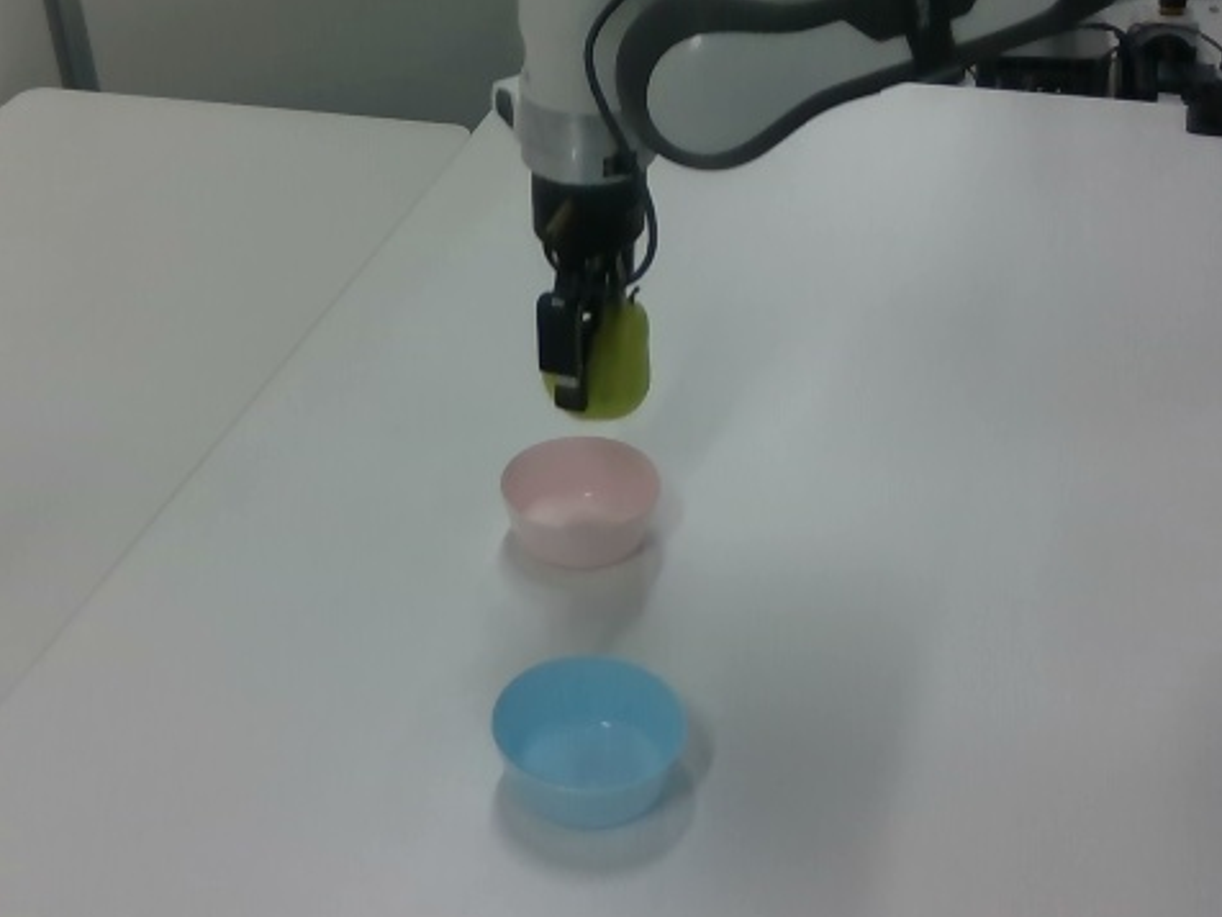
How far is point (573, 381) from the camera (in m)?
1.05
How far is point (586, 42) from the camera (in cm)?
90.6
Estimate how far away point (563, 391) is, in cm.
105.8
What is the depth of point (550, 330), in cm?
101.0
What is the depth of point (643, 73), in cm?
82.6
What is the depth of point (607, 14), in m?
0.90
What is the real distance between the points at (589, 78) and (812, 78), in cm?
15.9
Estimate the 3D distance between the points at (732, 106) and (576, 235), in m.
0.20
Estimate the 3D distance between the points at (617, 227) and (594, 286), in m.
0.05
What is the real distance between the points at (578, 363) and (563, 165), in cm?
13.6
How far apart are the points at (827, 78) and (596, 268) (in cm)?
25.0
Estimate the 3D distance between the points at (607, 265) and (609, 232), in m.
0.06
